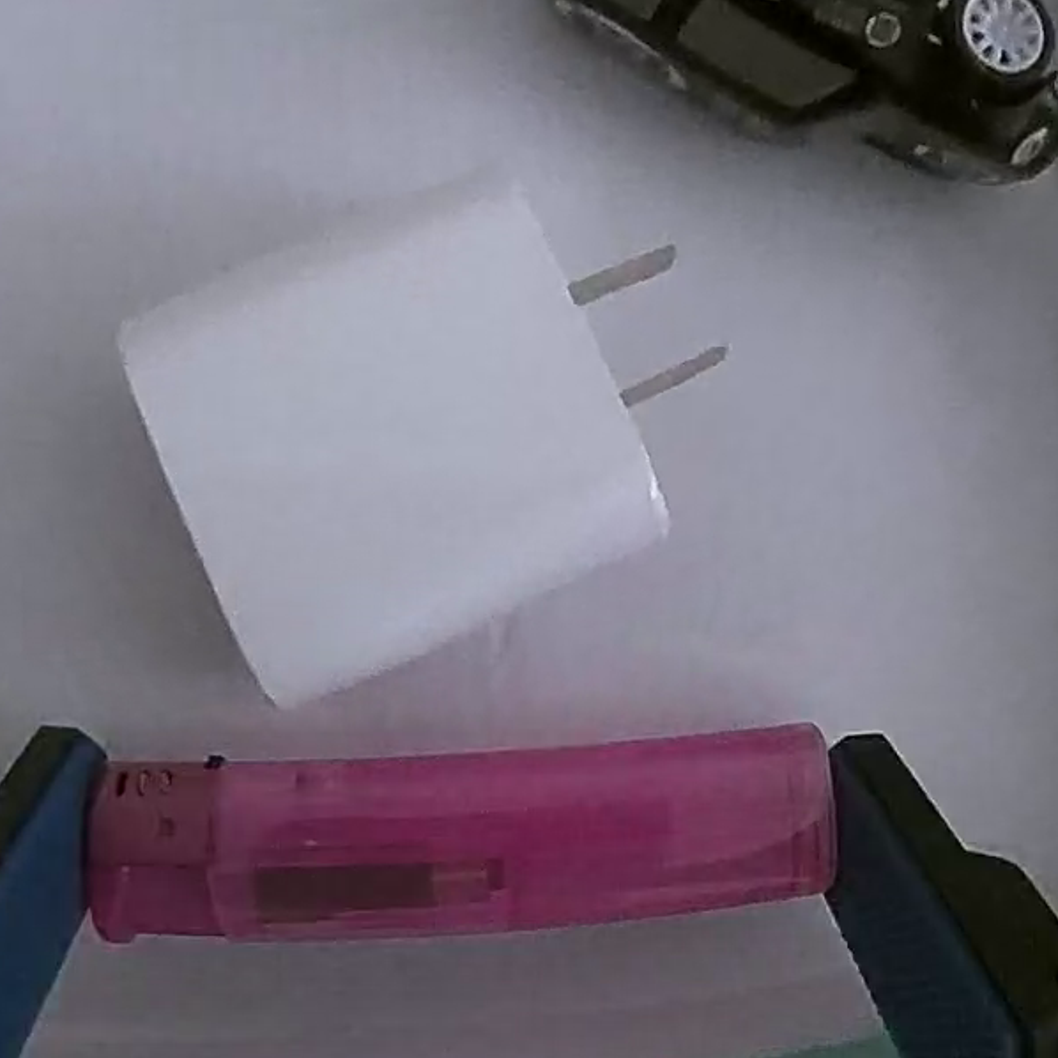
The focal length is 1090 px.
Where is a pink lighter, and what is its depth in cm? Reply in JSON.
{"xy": [483, 841], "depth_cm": 10.5}
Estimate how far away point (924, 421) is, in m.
0.130
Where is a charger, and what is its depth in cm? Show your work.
Pixel: (386, 418)
Endpoints: (355, 216), (527, 600)
Size in pixels = √((527 - 355)² + (600 - 216)²) = 421 px
Physical size ≈ 4.0 cm
Depth = focal length × physical size / size in pixels = 1090 × 4.0 / 421 = 10.4 cm
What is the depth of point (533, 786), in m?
0.108
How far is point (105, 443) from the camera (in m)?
0.127
